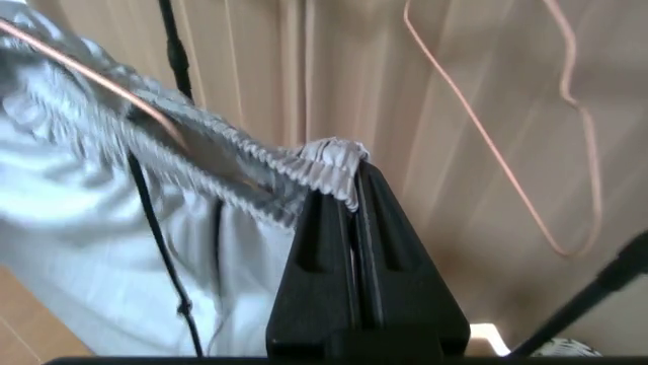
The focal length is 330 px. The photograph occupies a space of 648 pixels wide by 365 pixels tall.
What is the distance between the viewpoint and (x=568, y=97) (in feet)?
1.588

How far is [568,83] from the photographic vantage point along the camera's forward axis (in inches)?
18.65

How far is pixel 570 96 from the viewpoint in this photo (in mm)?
482
